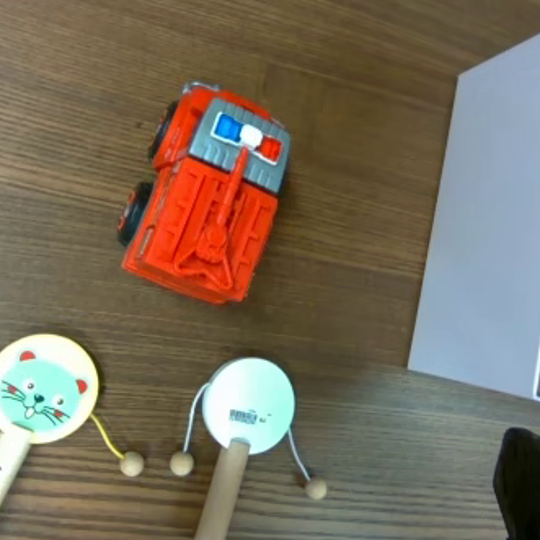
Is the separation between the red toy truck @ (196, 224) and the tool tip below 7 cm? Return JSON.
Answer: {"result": false}
